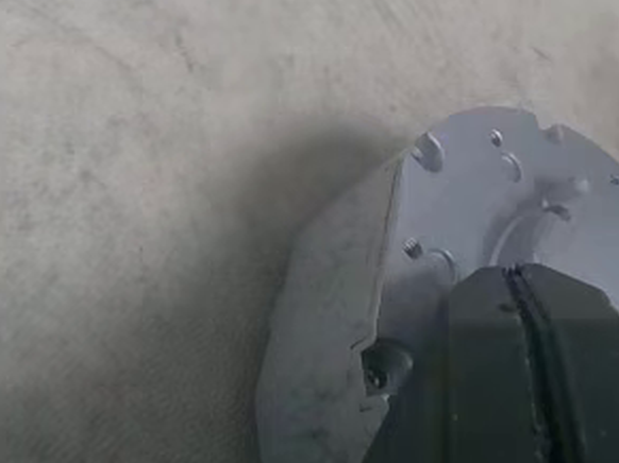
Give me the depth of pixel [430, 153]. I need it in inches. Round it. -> Pixel [430, 153] has a depth from the camera of 5 inches.
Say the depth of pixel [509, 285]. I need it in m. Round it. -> The z-distance from the camera to pixel [509, 285] is 0.09 metres.
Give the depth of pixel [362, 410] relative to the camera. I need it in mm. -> Pixel [362, 410] sits 89 millimetres from the camera.
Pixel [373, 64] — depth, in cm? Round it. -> The depth of pixel [373, 64] is 16 centimetres.
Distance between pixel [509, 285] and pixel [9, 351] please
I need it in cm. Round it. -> The distance from pixel [509, 285] to pixel [9, 351] is 6 centimetres.
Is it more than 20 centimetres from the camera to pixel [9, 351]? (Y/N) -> N
